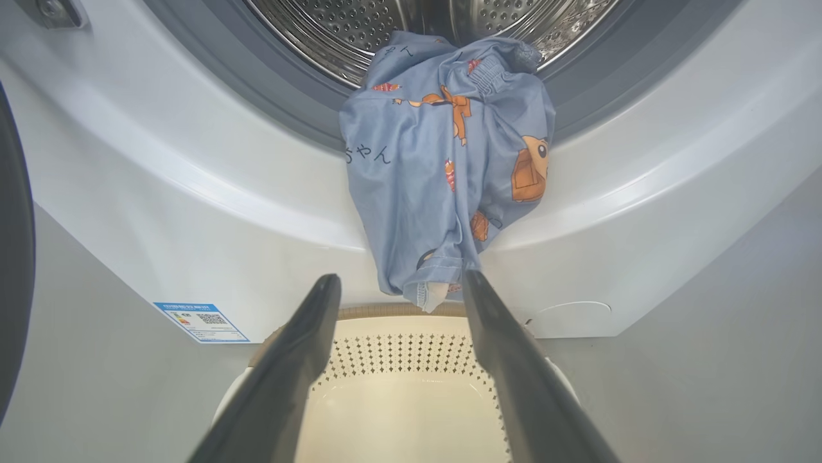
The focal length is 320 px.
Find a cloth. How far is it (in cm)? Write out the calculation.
Position in the image: (446, 118)
Opposite edges: (347, 167), (545, 180)
Span in the image = √((545 - 347)² + (180 - 167)²) = 198 px
Actual span ≈ 13.0 cm
Distance = focal length × actual span / span in the image = 320 × 13.0 / 198 = 21.0 cm
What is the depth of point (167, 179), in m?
0.22
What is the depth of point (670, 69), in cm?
18.0
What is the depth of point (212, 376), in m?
0.42
